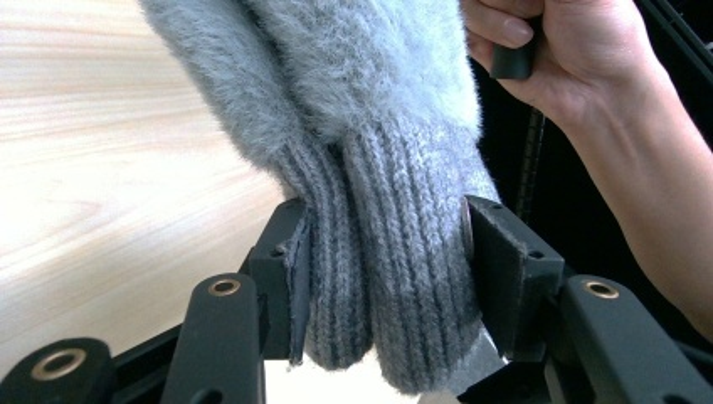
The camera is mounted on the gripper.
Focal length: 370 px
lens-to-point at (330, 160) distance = 9.3 centimeters
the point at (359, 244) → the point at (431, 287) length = 2.0 centimeters
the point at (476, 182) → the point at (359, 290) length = 4.4 centimeters
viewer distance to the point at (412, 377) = 8.5 centimeters
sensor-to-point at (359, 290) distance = 8.9 centimeters
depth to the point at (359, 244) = 9.1 centimeters
